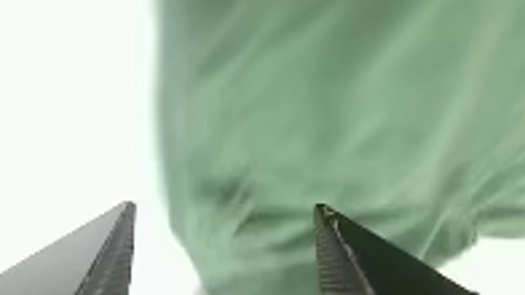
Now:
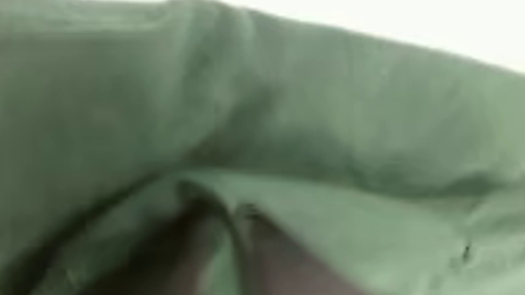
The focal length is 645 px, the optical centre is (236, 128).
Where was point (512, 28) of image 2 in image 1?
out of view
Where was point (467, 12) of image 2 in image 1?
out of view
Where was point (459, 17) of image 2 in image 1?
out of view
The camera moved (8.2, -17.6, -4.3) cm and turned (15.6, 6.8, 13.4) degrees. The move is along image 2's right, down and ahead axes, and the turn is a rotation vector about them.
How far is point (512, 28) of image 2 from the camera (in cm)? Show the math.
Match in image 1: out of view, so can't triangulate
Depth ≈ 31.1 cm
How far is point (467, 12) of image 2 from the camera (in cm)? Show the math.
Match in image 1: out of view, so can't triangulate
Depth ≈ 28.3 cm
